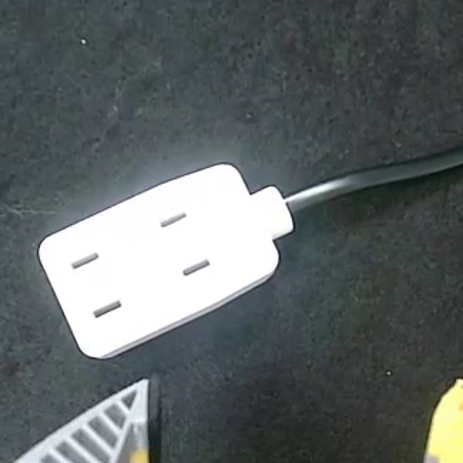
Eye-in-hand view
The maximum extent of the white outlet socket is roughly 57 mm.
The white outlet socket is roughly 31 mm across.
The white outlet socket appears at a camera distance of 143 mm.
